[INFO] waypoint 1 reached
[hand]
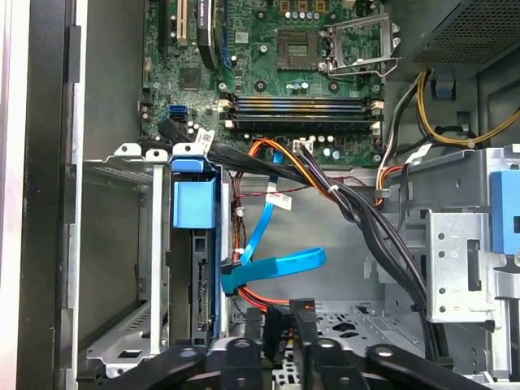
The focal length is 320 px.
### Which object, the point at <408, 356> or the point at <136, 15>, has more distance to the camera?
The point at <136, 15>.

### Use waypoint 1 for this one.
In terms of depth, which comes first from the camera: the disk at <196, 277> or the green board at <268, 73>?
The disk.

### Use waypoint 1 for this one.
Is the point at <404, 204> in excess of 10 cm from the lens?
Yep.

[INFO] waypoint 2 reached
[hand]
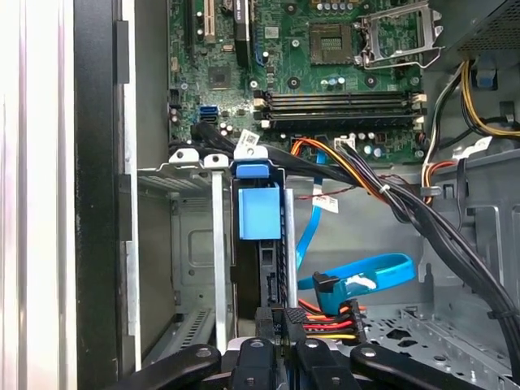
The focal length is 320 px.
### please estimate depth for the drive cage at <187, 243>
About 31.6 cm.

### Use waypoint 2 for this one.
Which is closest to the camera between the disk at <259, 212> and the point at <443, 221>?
The disk at <259, 212>.

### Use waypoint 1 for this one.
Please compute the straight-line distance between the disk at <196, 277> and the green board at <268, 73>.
About 23.0 cm.

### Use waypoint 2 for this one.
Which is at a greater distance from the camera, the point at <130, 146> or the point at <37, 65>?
The point at <37, 65>.

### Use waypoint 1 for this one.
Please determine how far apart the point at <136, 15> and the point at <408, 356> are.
About 34.5 cm.

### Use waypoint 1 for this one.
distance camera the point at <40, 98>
About 16.6 cm.

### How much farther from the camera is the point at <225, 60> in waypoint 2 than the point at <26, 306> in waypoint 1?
14.9 cm.

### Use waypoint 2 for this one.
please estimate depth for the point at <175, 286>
About 31.2 cm.

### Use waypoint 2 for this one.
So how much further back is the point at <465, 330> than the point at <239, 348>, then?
About 15.1 cm.

